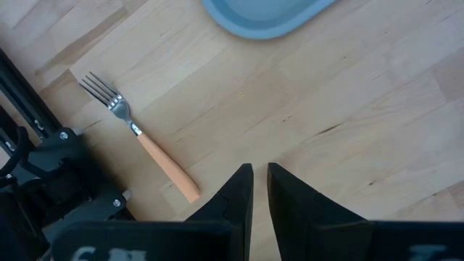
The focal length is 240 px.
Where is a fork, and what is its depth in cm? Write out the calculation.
Location: (98, 88)
Edges: (87, 75), (199, 195)
Span in the image = sqrt((199 - 87)^2 + (195 - 75)^2) = 164 px
Real span ≈ 20.4 cm
Depth = focal length * real span / span in the image = 240 * 20.4 / 164 = 29.9 cm
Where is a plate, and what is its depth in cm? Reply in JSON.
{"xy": [257, 19], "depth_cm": 25.3}
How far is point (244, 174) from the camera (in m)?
0.092
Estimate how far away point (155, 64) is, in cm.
27.7
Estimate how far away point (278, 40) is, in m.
0.260
